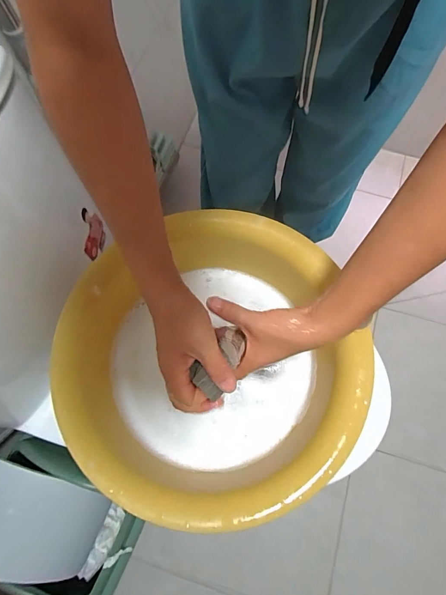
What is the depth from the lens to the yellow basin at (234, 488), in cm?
42.7
